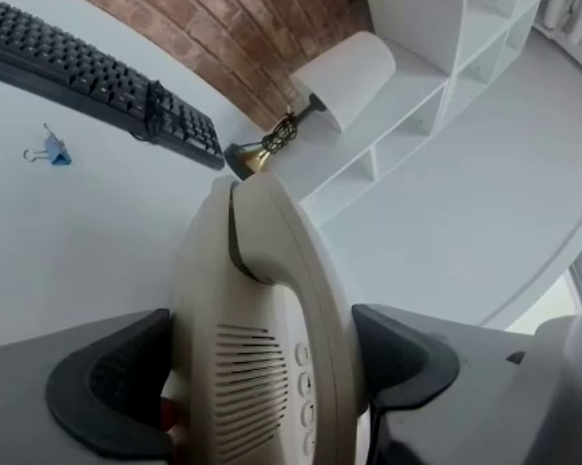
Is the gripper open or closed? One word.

Open

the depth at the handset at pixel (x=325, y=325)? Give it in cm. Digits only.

7.2

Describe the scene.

A cream corded-style telephone sits between the dark fingers of a gripper, above a white surface. A black keyboard and a blue binder clip lie on the surface. Behind them are a lamp with a white shade, white shelving and a brick-patterned wall.

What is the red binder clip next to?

The binder clip is blue, not red, and it lies near the black keyboard.

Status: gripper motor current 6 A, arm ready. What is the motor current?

6 A

